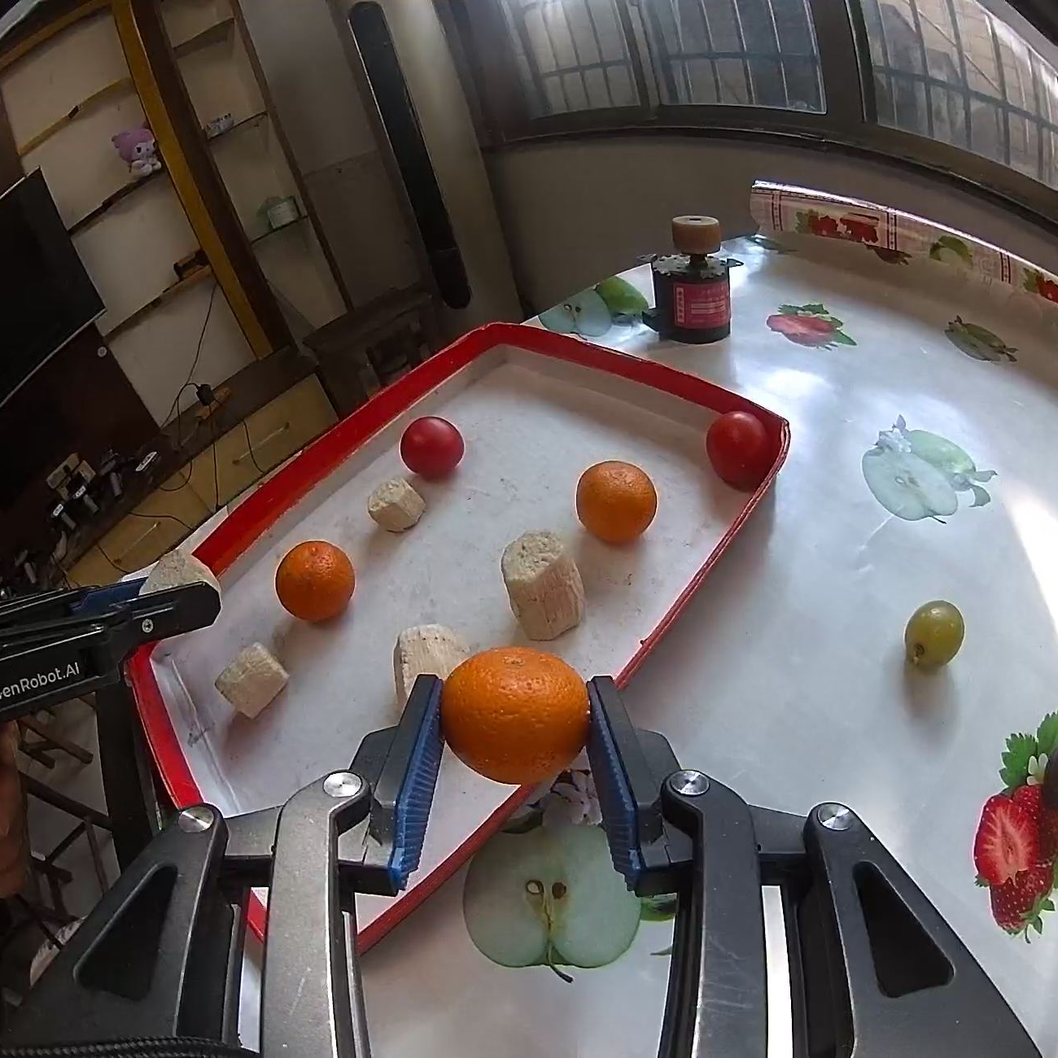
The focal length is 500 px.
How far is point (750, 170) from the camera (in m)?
0.938
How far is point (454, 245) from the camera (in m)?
1.598
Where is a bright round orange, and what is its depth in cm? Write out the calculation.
Location: (315, 574)
Edges: (314, 540), (314, 621)
Apparent size = 621 - 540 = 81 px
Physical size ≈ 3.5 cm
Distance = focal length · physical size / apparent size = 500 · 3.5 / 81 = 21.6 cm
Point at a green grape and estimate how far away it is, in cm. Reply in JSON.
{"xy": [934, 633], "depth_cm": 13.5}
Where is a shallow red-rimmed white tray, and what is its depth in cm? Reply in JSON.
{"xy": [540, 405], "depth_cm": 28.6}
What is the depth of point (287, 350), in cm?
172.4
